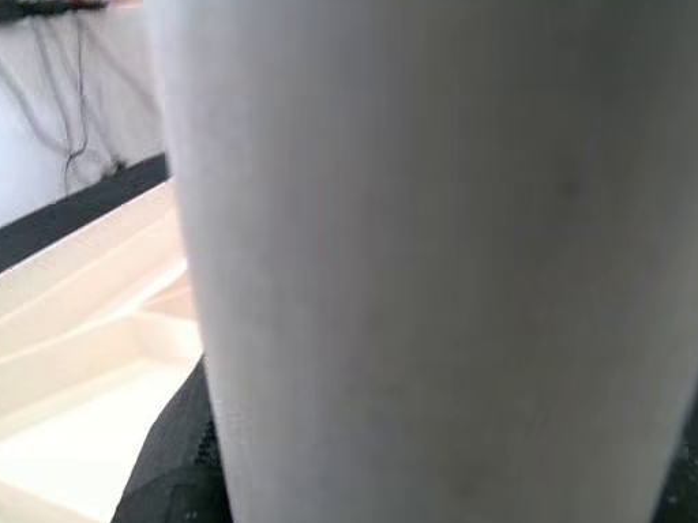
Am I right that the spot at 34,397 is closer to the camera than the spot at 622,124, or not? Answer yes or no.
no
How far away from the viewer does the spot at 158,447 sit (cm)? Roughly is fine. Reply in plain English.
I'd say 7 cm.
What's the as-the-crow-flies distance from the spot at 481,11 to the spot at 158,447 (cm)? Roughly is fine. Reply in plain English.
I'd say 6 cm.
